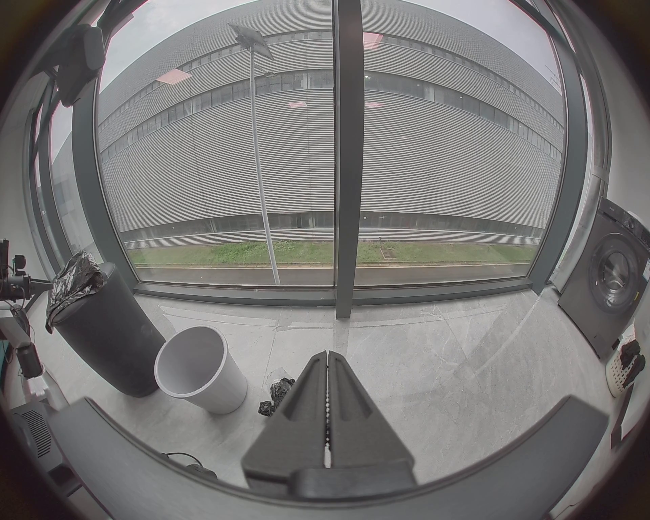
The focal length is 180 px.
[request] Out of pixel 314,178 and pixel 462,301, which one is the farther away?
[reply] pixel 462,301
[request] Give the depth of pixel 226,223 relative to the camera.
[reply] 72.5 centimetres
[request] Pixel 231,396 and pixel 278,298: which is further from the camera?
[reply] pixel 278,298
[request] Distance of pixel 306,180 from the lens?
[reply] 63.8 centimetres
